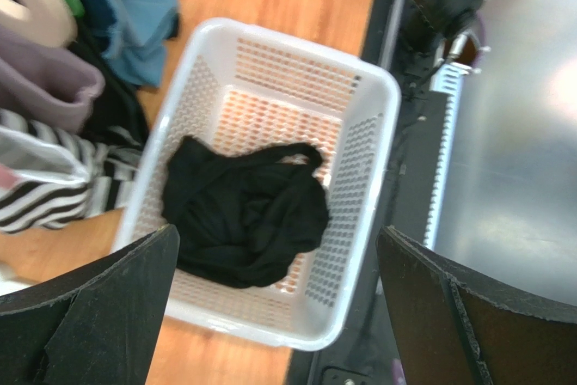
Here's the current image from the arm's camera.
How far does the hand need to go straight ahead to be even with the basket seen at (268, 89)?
365 millimeters or so.

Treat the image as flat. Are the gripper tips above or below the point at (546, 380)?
In the image, the gripper tips are above the point at (546, 380).

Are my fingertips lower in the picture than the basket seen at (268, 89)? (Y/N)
Y.

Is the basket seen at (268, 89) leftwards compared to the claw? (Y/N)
Y

